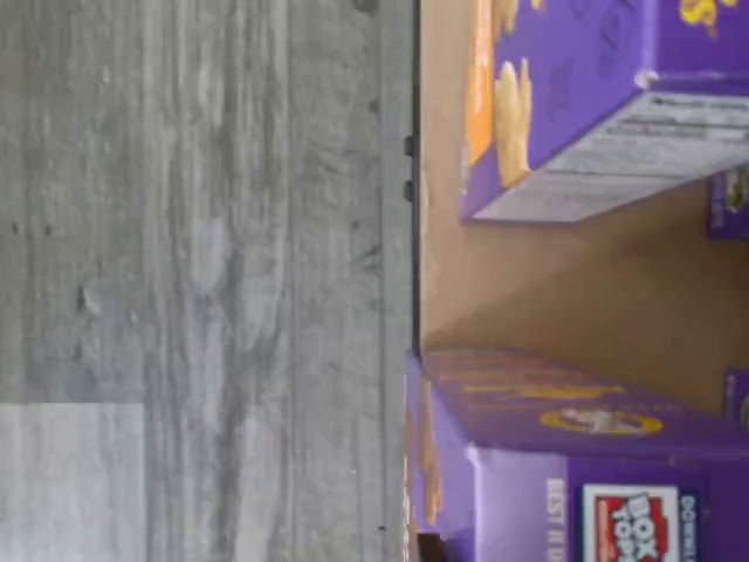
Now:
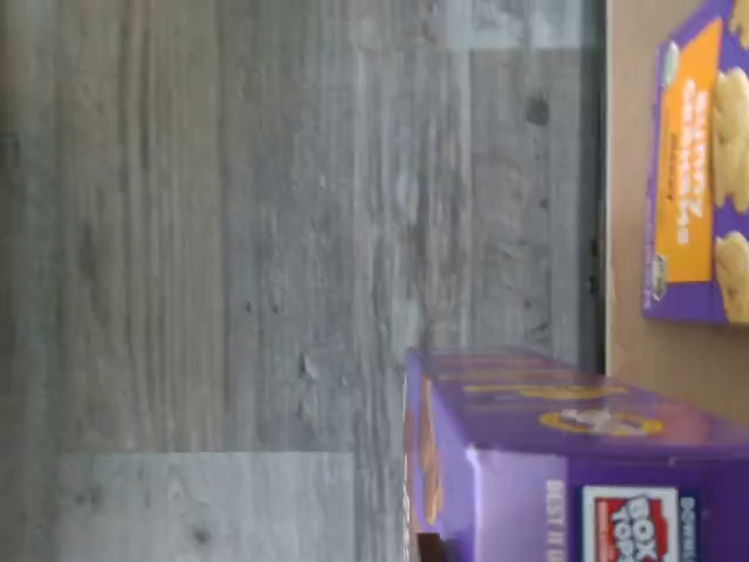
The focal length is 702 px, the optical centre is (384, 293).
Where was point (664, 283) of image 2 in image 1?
[468, 171]
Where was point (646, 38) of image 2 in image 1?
out of view
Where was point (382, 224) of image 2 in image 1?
[179, 127]
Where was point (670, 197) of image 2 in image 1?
[473, 62]
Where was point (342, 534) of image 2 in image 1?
[131, 499]
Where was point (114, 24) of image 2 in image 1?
out of view
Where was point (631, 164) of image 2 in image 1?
[447, 37]
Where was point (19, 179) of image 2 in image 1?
out of view
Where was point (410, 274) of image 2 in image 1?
[214, 188]
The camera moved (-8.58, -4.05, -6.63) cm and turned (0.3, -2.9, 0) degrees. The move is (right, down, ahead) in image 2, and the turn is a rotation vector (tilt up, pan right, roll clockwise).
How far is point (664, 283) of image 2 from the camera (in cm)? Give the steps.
Same point in image 1: (468, 171)
Lens distortion: small
Without the rotation = (468, 171) rotated by (-0.3, 2.9, 0) degrees = (504, 174)
Parallax in x = 504 − 664 = -160 px
Pixels from centre = 504 − 384 = 120 px
Depth = (focal length × move right − pixels from centre × move ahead) ÷ parallax = (702 × (-8.58) − 120 × (-6.63)) ÷ (-160) = (-6023.16 − (-795.6)) ÷ (-160) = -5227.56 ÷ (-160) = 32.7 cm
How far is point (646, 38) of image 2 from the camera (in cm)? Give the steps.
Same point in image 1: out of view, so can't triangulate
Depth by eye ≈ 36.6 cm
